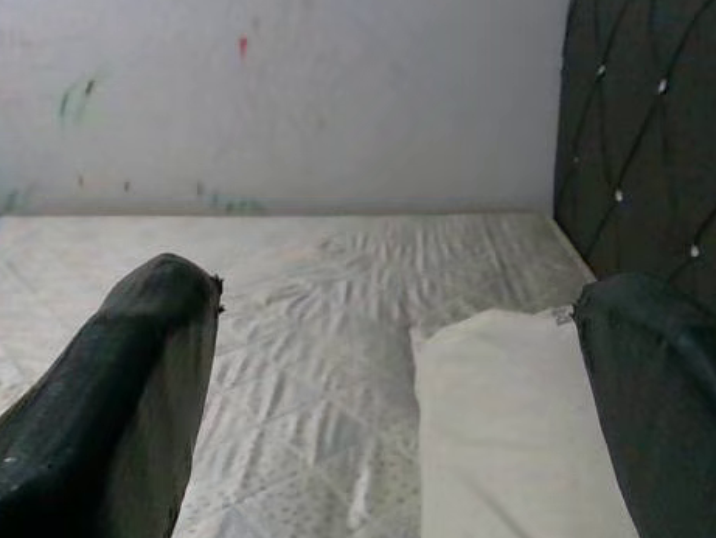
[INFO] depth to the headboard at pixel (688, 67): 728 mm
[INFO] the spot at (685, 459) vs the spot at (507, 238) nearer: The spot at (685, 459)
[INFO] sensor-to-spot at (657, 319) distance: 81 mm
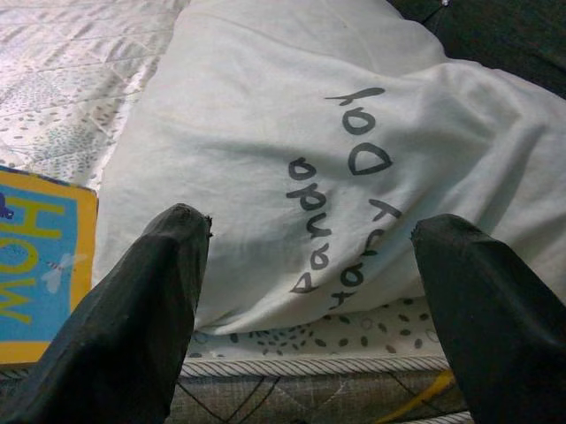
[INFO] depth to the pillow at pixel (292, 150): 202 mm
[INFO] the spot at (149, 286) vs the spot at (454, 124) nearer: The spot at (149, 286)
[INFO] sensor-to-spot at (332, 227) distance: 207 mm
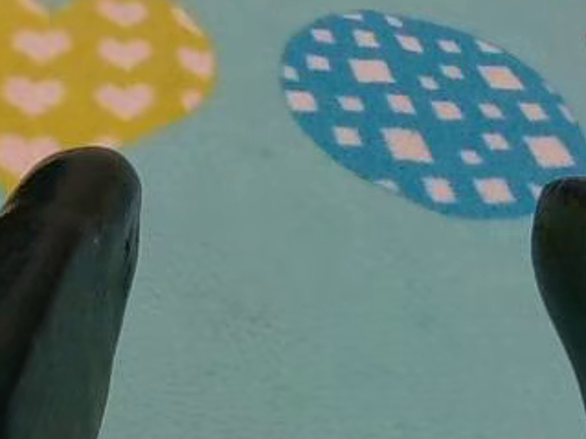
[INFO] depth to the spot at (460, 219): 262 mm
[INFO] the yellow heart at pixel (45, 63) vs the spot at (555, 17) nearer: The yellow heart at pixel (45, 63)
[INFO] sensor-to-spot at (223, 261) distance: 223 mm
